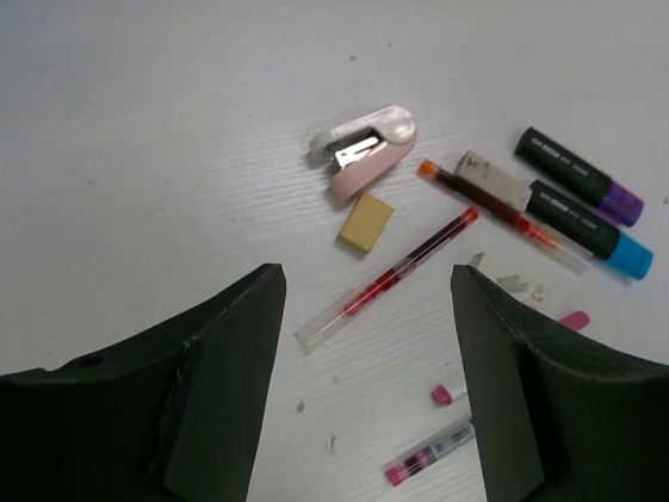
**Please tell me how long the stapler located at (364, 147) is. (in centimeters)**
5.7 cm.

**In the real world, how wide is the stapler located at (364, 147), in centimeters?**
3.5 cm.

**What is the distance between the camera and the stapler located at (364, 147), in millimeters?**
288 mm.

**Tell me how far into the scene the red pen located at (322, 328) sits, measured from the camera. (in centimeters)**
27.7 cm.

